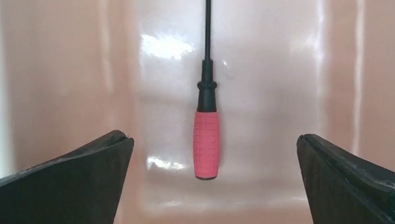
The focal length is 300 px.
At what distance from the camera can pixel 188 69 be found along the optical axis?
24.3 centimetres

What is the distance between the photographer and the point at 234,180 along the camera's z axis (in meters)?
0.258

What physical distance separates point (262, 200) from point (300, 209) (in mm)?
33

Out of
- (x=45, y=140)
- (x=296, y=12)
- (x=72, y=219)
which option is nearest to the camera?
(x=72, y=219)

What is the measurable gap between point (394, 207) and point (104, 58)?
0.226 m

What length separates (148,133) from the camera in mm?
251

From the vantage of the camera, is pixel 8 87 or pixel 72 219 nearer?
pixel 72 219

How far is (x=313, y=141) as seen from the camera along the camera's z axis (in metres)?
0.126

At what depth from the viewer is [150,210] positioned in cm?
25.3

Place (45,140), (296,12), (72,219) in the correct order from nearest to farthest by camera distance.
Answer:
(72,219), (296,12), (45,140)

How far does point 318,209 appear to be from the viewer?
11.8 centimetres

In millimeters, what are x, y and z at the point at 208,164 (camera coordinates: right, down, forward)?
(10, 42, 241)

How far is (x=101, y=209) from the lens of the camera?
11.7 centimetres

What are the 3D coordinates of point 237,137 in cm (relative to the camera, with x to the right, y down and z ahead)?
(3.5, 2.1, 25.2)

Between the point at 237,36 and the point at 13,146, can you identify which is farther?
the point at 13,146

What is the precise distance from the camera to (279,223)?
0.242 m

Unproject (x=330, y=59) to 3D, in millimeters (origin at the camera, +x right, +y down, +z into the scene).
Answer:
(110, -44, 235)

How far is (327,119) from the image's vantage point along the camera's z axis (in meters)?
0.242

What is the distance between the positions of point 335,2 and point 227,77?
0.348 ft

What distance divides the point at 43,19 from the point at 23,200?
0.679 feet

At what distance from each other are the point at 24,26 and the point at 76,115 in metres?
0.080

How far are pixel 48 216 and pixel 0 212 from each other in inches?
0.74

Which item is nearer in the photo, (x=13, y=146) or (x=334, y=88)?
(x=334, y=88)
